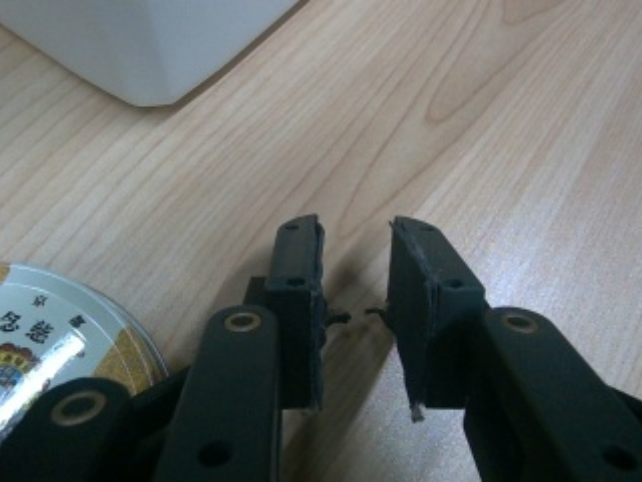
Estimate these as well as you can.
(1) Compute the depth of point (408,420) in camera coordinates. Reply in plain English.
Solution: The range from the camera to point (408,420) is 10.1 cm.
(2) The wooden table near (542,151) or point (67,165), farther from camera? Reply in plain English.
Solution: Measured from the camera, the farther of the wooden table near (542,151) and point (67,165) is the wooden table near (542,151).
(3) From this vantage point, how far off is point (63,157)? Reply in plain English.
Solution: The depth of point (63,157) is 11.7 cm.
